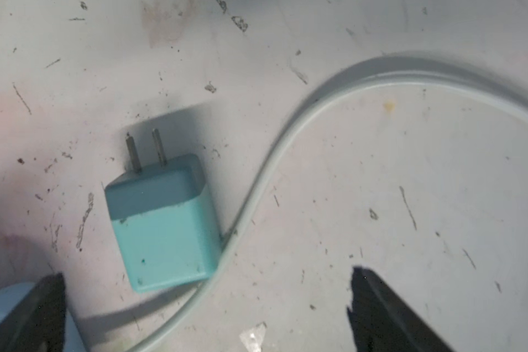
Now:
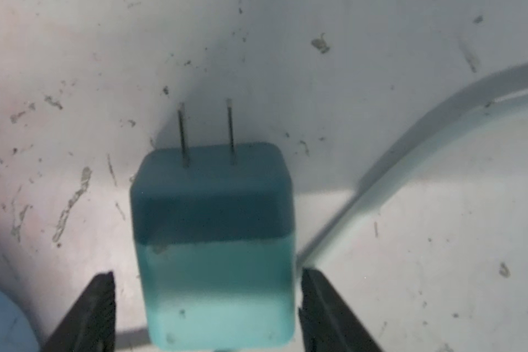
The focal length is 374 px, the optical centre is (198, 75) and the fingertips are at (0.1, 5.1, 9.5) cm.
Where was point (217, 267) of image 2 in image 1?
[157, 226]
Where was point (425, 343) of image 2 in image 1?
[337, 283]
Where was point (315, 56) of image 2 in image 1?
[209, 95]
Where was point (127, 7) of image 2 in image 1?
[100, 91]
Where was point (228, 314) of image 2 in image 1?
[169, 256]
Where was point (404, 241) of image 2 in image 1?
[297, 205]
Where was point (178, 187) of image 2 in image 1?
[130, 182]
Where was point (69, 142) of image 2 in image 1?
[78, 178]
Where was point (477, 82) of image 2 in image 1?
[313, 90]
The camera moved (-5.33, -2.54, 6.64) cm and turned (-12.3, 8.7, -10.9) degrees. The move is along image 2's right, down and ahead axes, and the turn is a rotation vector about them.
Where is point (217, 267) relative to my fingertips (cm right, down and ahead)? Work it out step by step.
Match in image 1: (157, 226)
Lens distortion: small
With the camera's turn undone = (157, 226) rotated by (12.3, -8.7, 10.9) degrees = (82, 127)
Shift in y = 127 - 267 = -140 px
Pixels from centre = 127 - 75 = 52 px
Depth = (focal length · move down - pixels from centre · move ahead) / shift = (374 · (-2.54) - 52 · 6.64) / (-140) = (-949.96 - 345.28) / (-140) = -1295.24 / (-140) = 9.3 cm
Right of the camera ≈ 0.5 cm
Down from the camera ≈ 4.4 cm
From the fingertips = (right, down, depth) - fingertips = (0.5, 4.4, 9.3) - (0.1, 5.1, 9.5) = (0.4, -0.7, -0.2) cm
Would the fingertips close on that exact spot? yes
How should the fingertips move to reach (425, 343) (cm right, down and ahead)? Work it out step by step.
Match in image 1: (337, 283)
Lens distortion: small
With the camera's turn undone = (337, 283) rotated by (12.3, -8.7, 10.9) degrees = (237, 197)
Shift in x = 237 - 425 = -188 px
Pixels from centre = 237 - 198 = 39 px
Depth = (focal length · move right - pixels from centre · move ahead) / shift = (374 · (-5.33) - 39 · 6.64) / (-188) = (-1993.42 - 258.96) / (-188) = -2252.38 / (-188) = 12.0 cm
Right of the camera ≈ 7.3 cm
Down from the camera ≈ 8.1 cm
From the fingertips = (right, down, depth) - fingertips = (7.3, 8.1, 12.0) - (0.1, 5.1, 9.5) = (7.2, 3.0, 2.5) cm
Would the fingertips close on that exact spot? no
